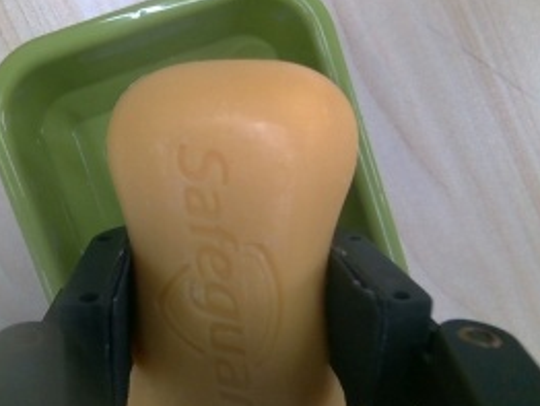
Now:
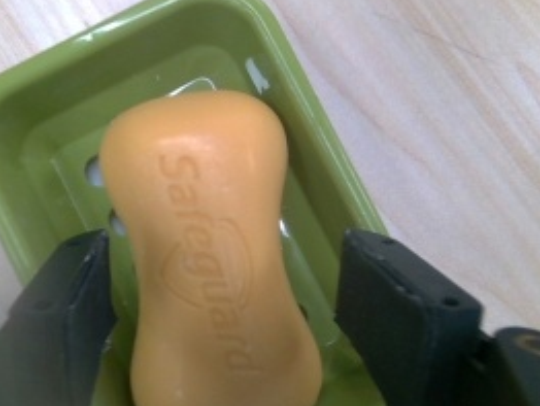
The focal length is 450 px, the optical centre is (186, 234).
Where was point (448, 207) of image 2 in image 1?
[459, 235]
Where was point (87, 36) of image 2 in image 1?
[134, 13]
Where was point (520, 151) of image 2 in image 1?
[537, 191]
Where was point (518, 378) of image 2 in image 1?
on the gripper
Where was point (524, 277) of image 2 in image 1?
[515, 311]
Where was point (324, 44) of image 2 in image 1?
[371, 50]
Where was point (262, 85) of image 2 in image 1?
hidden
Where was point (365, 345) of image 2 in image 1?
on the gripper
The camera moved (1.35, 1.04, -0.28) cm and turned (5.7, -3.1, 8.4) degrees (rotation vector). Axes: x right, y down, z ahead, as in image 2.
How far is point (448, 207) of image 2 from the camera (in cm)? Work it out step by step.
In image 1: (459, 235)
Lens distortion: small
With the camera's turn undone = (459, 235) rotated by (-5.7, 3.1, -8.4) degrees = (494, 237)
Shift in x = 494 − 448 = 46 px
Pixels from centre = 494 − 186 = 308 px
Depth = (focal length × move right − pixels from centre × move ahead) / shift = (450 × 1.35 − 308 × (-0.28)) / 46 = (607.5 − (-86.24)) / 46 = 693.74 / 46 = 15.1 cm
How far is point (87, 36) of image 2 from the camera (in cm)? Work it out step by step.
In image 1: (134, 13)
Lens distortion: small
With the camera's turn undone = (134, 13) rotated by (-5.7, 3.1, -8.4) degrees = (133, 75)
Shift in x = 133 − 87 = 46 px
Pixels from centre = 133 − 186 = -53 px
Depth = (focal length × move right − pixels from centre × move ahead) / shift = (450 × 1.35 − (-53) × (-0.28)) / 46 = (607.5 − 14.84) / 46 = 592.66 / 46 = 12.9 cm
